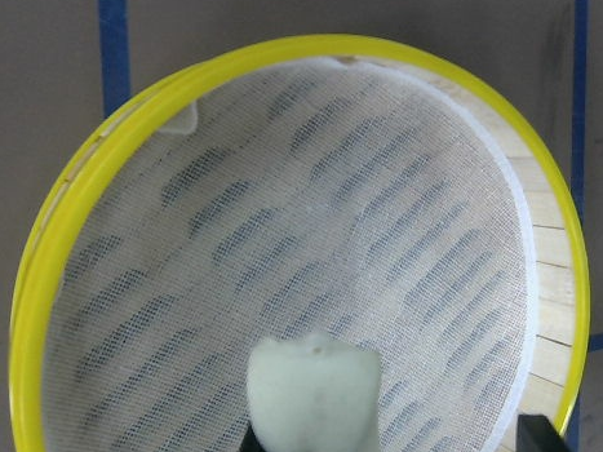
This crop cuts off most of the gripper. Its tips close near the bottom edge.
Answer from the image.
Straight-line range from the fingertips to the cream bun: 3.5 centimeters.
